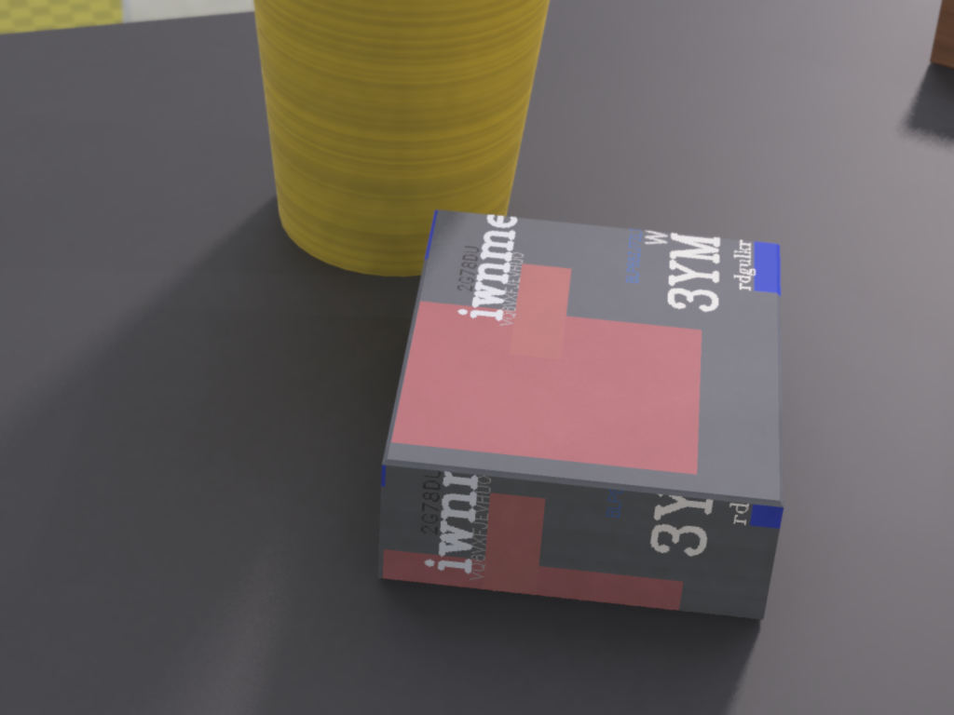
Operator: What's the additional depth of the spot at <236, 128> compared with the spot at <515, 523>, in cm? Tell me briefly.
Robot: Approximately 13.6cm.
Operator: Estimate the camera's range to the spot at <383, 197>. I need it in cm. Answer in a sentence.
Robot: It's 48.5cm away.
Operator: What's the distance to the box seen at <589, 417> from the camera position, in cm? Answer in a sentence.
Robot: The box seen at <589, 417> sits about 41.7cm away.
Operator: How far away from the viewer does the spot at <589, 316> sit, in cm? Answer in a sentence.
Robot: I'd estimate 44.3cm.
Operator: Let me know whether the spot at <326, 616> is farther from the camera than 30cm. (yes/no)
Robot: yes
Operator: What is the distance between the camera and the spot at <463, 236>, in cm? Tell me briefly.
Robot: Roughly 46.3cm.
